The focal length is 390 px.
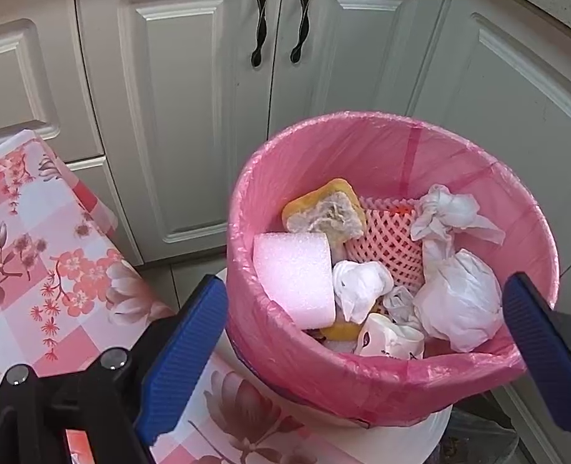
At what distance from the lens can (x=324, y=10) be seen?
0.511m

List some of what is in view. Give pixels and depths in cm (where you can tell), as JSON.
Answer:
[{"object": "yellow sponge", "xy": [324, 210], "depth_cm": 32.5}, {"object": "pink liner", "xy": [387, 154], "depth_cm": 34.4}, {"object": "pink foam block", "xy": [296, 279], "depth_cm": 30.6}, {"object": "pink foam net", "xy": [390, 241]}]

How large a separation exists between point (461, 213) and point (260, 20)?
0.387 m

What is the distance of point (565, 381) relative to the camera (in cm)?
6.1

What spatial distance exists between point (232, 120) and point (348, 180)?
33.6cm

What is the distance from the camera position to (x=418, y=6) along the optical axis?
0.539 m

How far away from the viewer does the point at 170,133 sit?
2.014ft

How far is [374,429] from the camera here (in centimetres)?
34.3

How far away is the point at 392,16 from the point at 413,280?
447mm

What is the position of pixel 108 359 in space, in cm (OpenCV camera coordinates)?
(-4.1, 3.0, 7.8)

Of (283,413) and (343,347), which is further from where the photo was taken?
(343,347)

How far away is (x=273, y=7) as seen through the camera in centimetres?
48.5

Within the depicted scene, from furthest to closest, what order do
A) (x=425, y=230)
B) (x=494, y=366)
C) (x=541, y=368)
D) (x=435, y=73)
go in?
(x=435, y=73) → (x=425, y=230) → (x=494, y=366) → (x=541, y=368)

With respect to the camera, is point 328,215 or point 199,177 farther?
point 199,177

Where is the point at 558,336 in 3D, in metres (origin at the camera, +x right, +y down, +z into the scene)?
(0.059, 0.026, 0.068)

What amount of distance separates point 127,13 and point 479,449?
87.4cm

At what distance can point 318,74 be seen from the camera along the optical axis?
60.9 cm

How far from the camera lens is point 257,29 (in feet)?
1.668
